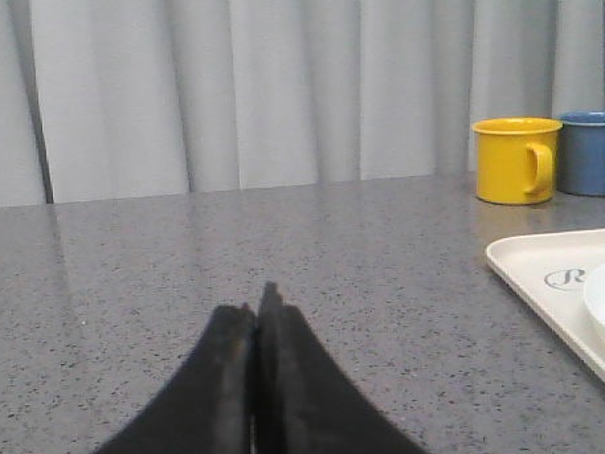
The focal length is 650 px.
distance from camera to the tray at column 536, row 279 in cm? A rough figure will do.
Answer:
Around 43 cm.
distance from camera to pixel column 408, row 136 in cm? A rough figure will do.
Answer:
Around 72 cm.
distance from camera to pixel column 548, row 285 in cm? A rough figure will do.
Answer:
Around 42 cm.
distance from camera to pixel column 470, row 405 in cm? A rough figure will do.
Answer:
Around 30 cm.
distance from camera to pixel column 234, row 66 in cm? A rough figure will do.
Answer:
Around 68 cm.
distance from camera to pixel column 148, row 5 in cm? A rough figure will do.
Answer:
Around 65 cm.
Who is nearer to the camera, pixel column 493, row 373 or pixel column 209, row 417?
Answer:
Going with pixel column 209, row 417.
